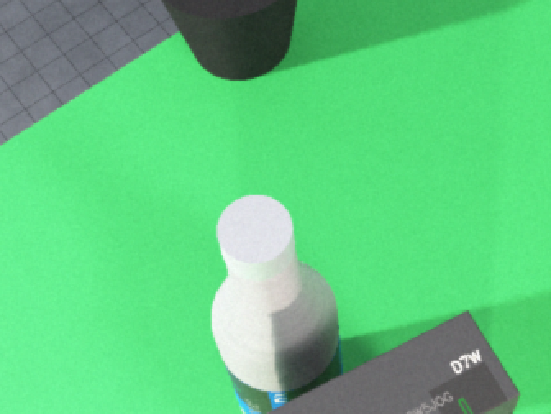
Determine whether the surface at (x=295, y=227) is located at a distance greater than 1000mm from the camera.
Answer:
no
Find the depth of the bottle @ (x=271, y=312). (Unit: millimetres)
Answer:
about 458mm
Depth of the surface at (x=497, y=395) from the viewer, in millimetres?
Answer:
about 424mm
Find the distance between the surface at (x=235, y=36) and the camera. (Unit: millimetres)
Answer:
about 667mm
Please verify whether the lens is less than 1000mm from the surface at (x=315, y=372).
Answer:
yes
Depth to the surface at (x=376, y=9), please. (Unit: millimetres)
Answer:
about 749mm
Measure the surface at (x=376, y=9) to the surface at (x=315, y=372), straight line. (Unit: millimetres)
Answer:
about 333mm
